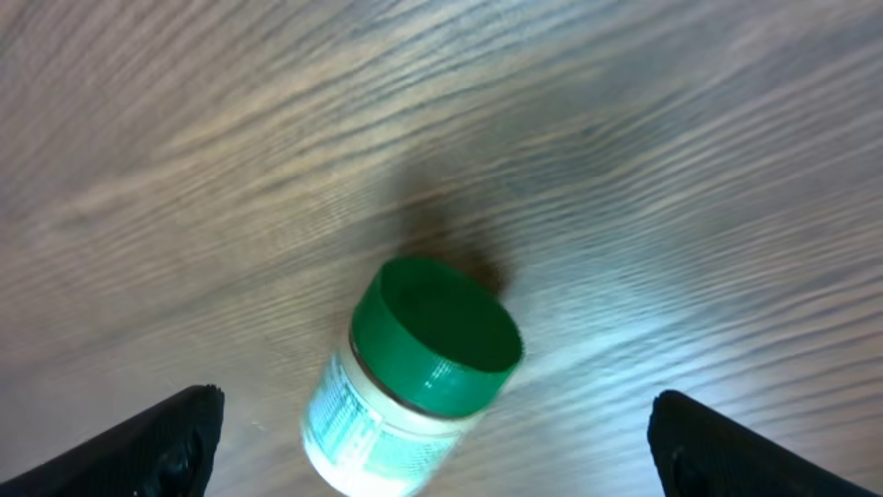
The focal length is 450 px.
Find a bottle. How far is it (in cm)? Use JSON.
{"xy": [424, 361], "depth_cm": 14.2}
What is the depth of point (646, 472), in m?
0.227
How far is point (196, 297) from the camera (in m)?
0.243
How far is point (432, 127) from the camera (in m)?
0.187
